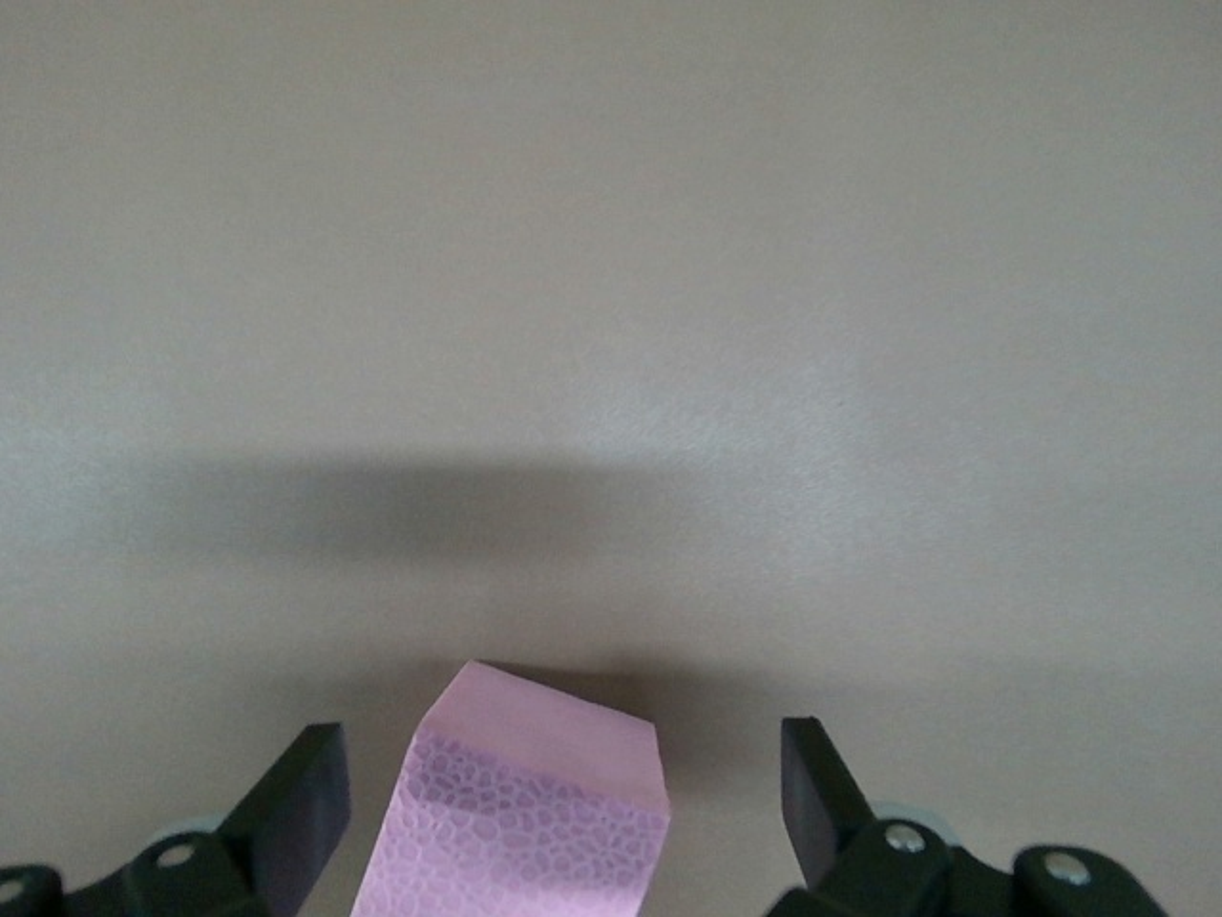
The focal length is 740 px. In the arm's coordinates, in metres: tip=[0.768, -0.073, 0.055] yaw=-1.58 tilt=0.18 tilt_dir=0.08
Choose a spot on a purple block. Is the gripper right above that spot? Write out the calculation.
Purple block: pixel (527, 810)
Spot straight below the gripper: (580, 677)
Gap right in the picture ≈ -0.008 m
Gap up in the picture ≈ -0.014 m
Picture right, in the arm's axes = (cos(yaw), sin(yaw)) = (cos(-1.58), sin(-1.58)) = (-0.009, -1.000)
Picture up, in the arm's axes = (-sin(yaw), cos(yaw)) = (1.000, -0.009)
Move = gap right · picture right + gap up · picture up = -0.008 · (-0.009, -1.000) + (-0.014) · (1.000, -0.009) = (-0.014, 0.008) m
New position = tip + move = (0.768, -0.073) + (-0.014, 0.008) = (0.754, -0.065) m
Length of the move = √((-0.014)² + 0.008²) = 0.016 m
Lined up (within 0.02 m)? 0.016 < 0.02, so yes
